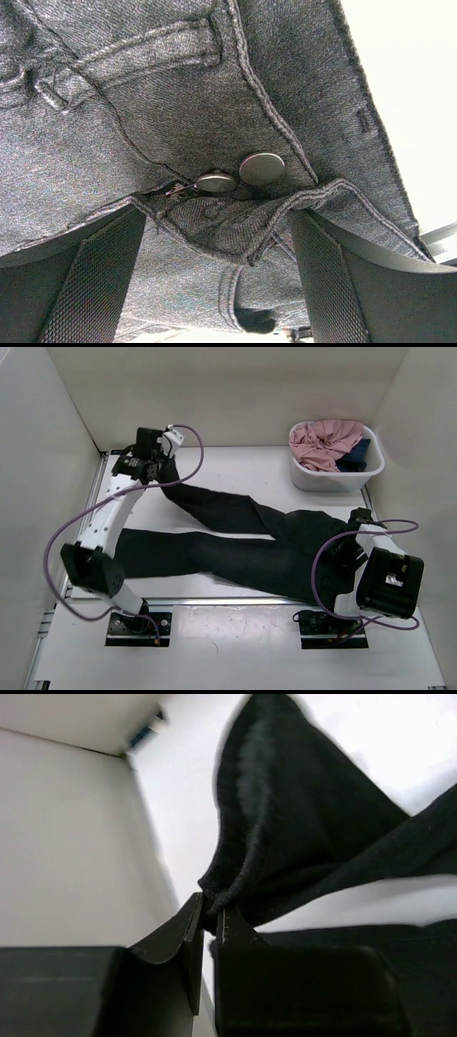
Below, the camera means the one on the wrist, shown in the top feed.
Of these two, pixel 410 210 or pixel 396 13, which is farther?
pixel 410 210

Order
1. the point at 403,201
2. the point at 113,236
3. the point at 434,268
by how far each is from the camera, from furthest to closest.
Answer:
1. the point at 403,201
2. the point at 113,236
3. the point at 434,268

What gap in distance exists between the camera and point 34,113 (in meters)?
0.103

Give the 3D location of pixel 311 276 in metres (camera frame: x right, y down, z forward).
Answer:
(0.033, 0.041, 0.112)

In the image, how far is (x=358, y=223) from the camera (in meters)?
0.141

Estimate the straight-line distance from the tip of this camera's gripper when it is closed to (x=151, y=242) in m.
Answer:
0.041

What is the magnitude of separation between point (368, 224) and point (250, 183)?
0.069m

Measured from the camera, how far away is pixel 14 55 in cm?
8.8

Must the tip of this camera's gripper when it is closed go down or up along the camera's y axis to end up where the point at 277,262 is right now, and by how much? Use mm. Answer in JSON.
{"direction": "down", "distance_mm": 33}

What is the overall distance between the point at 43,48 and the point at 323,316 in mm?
130

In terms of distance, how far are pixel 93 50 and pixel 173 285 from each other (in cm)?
13.3

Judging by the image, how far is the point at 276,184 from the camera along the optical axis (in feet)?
0.403

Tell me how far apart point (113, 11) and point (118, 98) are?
2.8 centimetres

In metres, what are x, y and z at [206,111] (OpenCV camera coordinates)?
(-0.008, -0.023, 0.101)

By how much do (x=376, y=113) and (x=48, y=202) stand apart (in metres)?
0.152

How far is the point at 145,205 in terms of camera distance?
0.122 metres

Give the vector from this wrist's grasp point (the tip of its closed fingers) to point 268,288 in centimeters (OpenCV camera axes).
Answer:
(3.2, 5.4, 2.6)

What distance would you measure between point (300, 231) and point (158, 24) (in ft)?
0.322

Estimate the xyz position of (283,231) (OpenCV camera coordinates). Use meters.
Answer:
(0.028, 0.028, 0.142)

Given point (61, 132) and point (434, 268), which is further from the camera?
point (61, 132)

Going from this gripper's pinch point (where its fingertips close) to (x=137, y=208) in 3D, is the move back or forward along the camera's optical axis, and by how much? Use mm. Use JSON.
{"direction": "back", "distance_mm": 25}

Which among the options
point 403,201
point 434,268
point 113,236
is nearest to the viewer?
point 434,268

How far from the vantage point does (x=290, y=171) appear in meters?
0.118

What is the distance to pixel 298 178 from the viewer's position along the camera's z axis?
0.120 m

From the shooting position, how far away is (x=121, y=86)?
96 millimetres

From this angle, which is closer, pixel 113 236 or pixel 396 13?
pixel 396 13

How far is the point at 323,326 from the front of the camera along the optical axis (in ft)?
0.319
